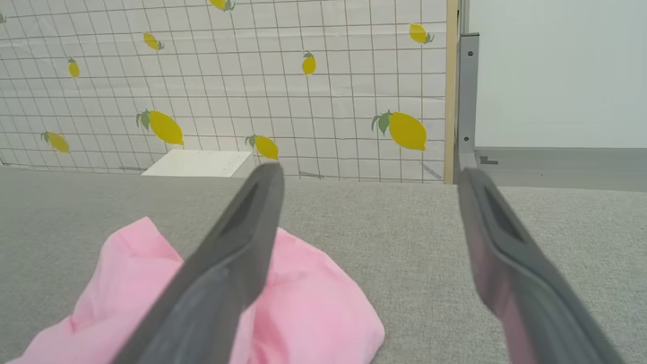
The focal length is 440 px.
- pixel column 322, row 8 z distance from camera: 0.83 meters
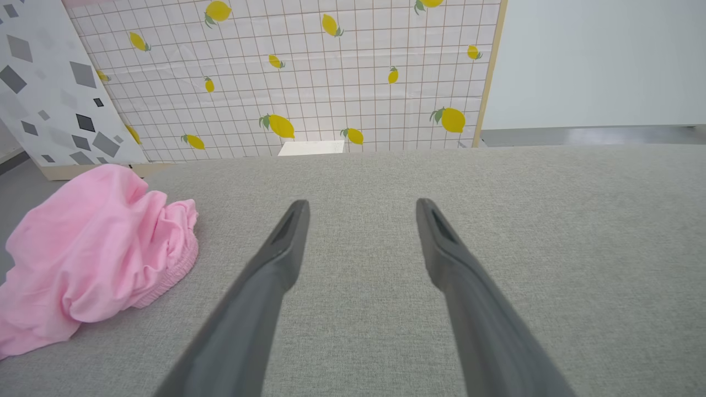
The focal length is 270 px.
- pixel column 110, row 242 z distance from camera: 0.20 meters
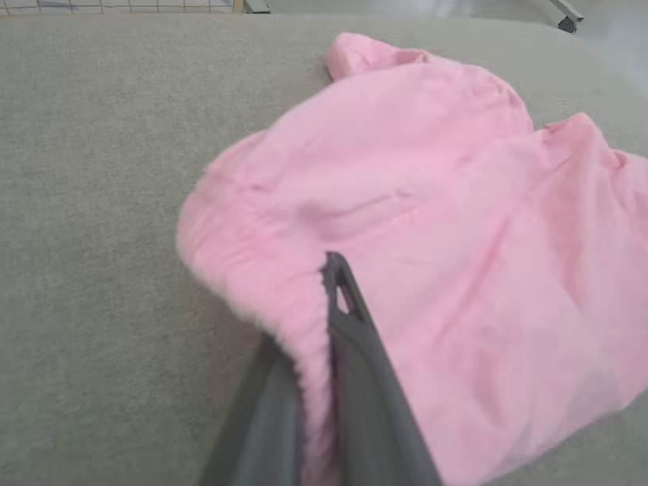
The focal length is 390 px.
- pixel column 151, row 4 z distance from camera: 0.66 meters
